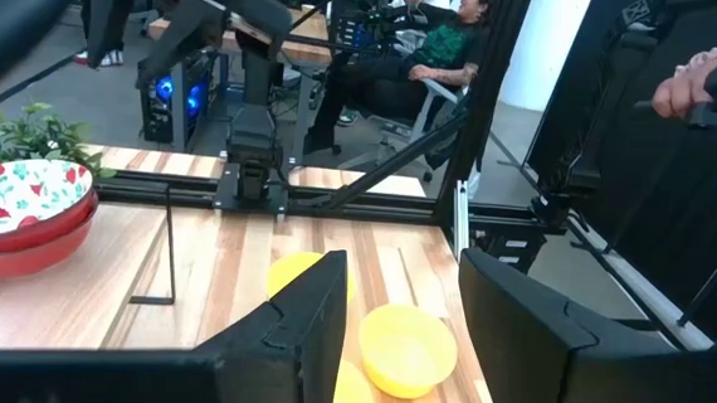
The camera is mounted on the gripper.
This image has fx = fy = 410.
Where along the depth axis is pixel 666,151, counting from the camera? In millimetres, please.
From where the picture was taken, pixel 666,151 is about 2123 millimetres away.
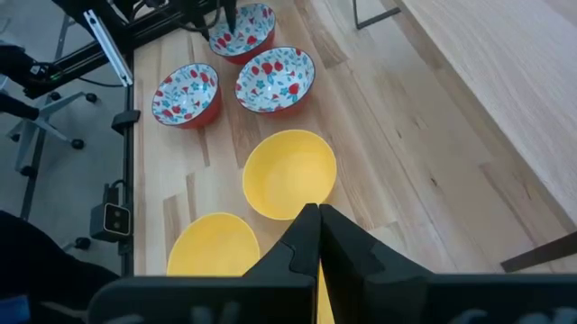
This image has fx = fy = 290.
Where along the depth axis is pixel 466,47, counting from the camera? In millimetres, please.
From where the picture was taken, pixel 466,47 is about 243 millimetres away.
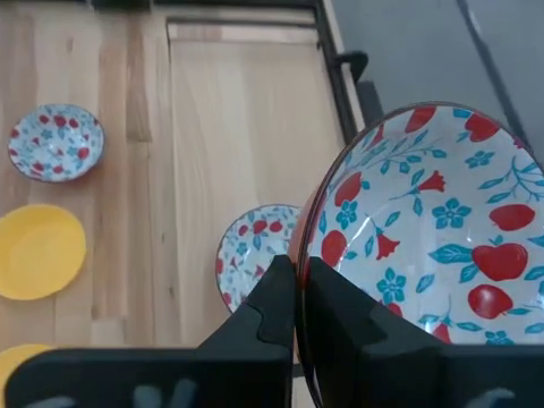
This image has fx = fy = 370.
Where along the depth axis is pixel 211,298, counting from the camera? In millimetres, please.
From where the picture was taken, pixel 211,298 is about 360 millimetres away.
